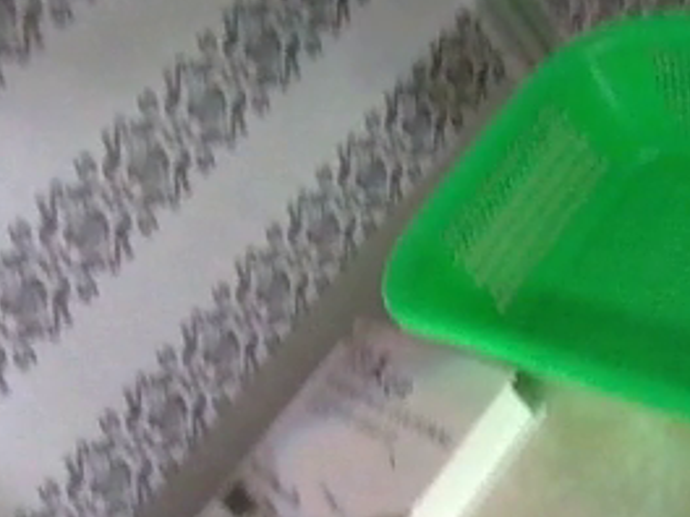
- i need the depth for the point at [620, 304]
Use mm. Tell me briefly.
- It's 637 mm away.
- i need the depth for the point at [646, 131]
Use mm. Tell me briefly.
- It's 706 mm away.
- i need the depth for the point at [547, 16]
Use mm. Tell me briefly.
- It's 854 mm away.
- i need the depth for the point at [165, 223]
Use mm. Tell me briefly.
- It's 749 mm away.
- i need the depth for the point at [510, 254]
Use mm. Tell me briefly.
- It's 691 mm away.
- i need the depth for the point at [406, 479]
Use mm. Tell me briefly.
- It's 599 mm away.
